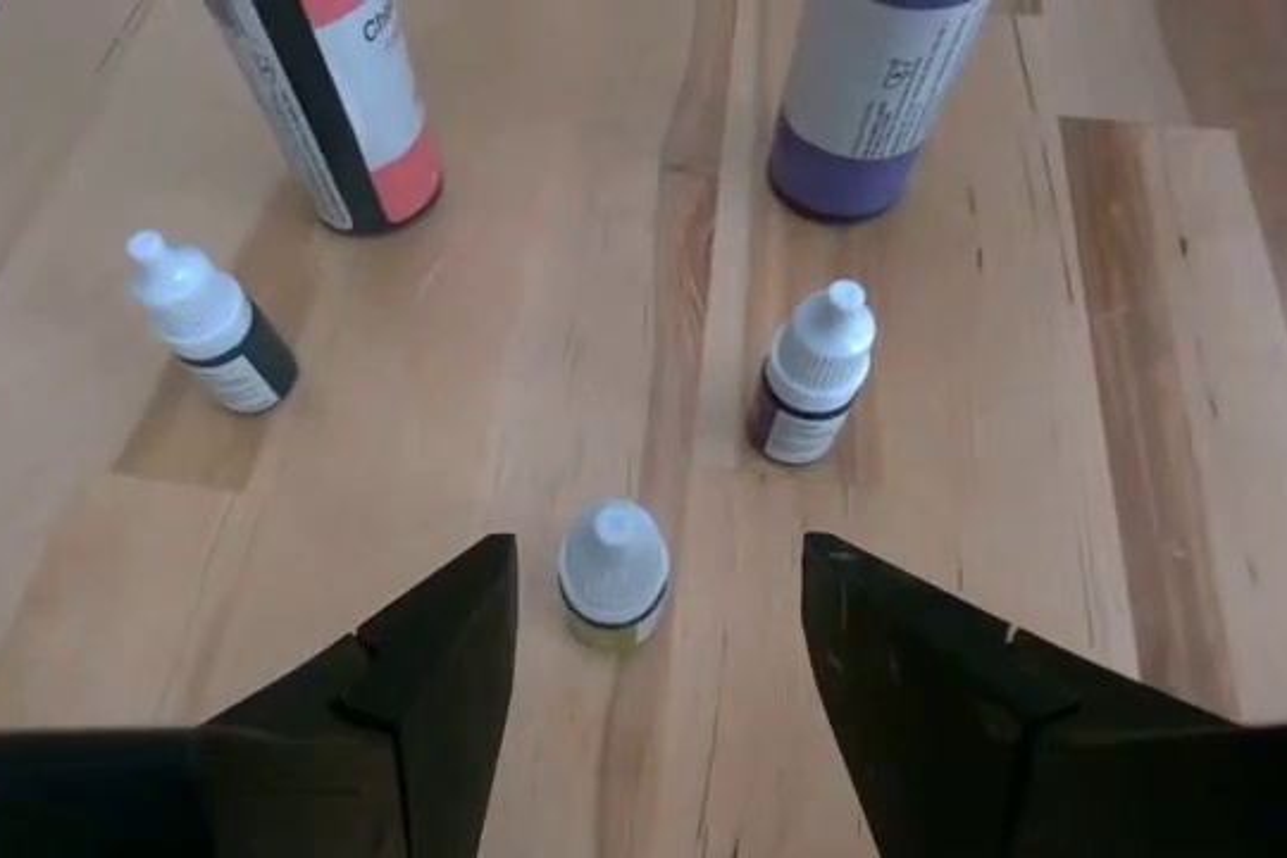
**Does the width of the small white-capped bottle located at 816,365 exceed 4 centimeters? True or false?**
False.

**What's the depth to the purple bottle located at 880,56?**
14.8 centimeters.

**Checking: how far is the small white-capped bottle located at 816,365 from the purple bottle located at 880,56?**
6.5 centimeters.

